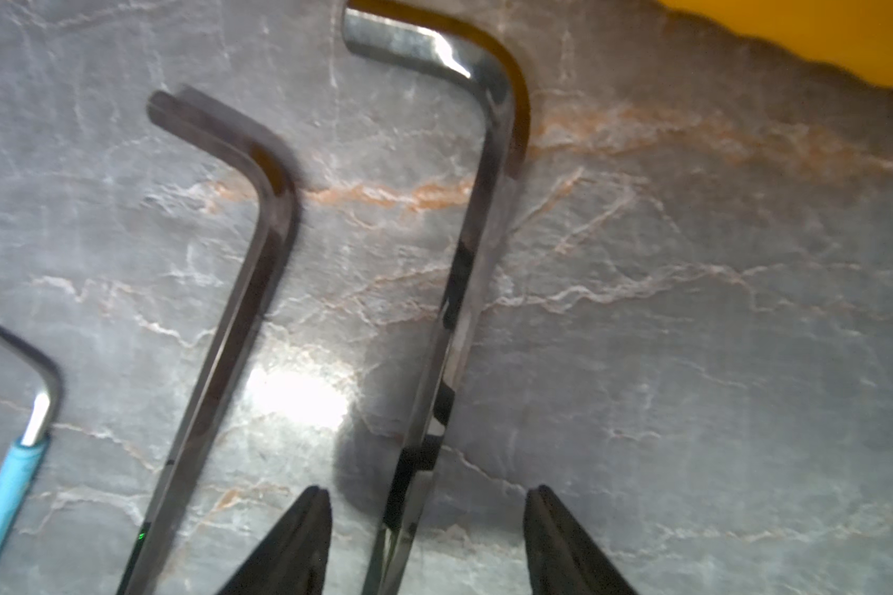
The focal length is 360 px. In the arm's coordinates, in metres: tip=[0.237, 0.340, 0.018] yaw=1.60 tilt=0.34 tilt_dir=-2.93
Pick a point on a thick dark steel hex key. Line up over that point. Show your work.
Thick dark steel hex key: at (173, 113)
Spot straight below the gripper: (424, 499)
Offset right in the image: about -0.066 m
Offset up in the image: about 0.097 m
Image right, in the arm's axes = (cos(yaw), sin(yaw)) = (cos(1.60), sin(1.60)) = (-0.029, 1.000)
Image up, in the arm's axes = (-sin(yaw), cos(yaw)) = (-1.000, -0.029)
Move = offset right * image right + offset up * image up = -0.066 * (-0.029, 1.000) + 0.097 * (-1.000, -0.029) = (-0.095, -0.069) m
New position = tip + move = (0.237, 0.340) + (-0.095, -0.069) = (0.142, 0.271) m
Length of the move = sqrt((-0.095)^2 + (-0.069)^2) = 0.117 m
Lined up already (within 0.02 m)? 0.117 >= 0.02, so no
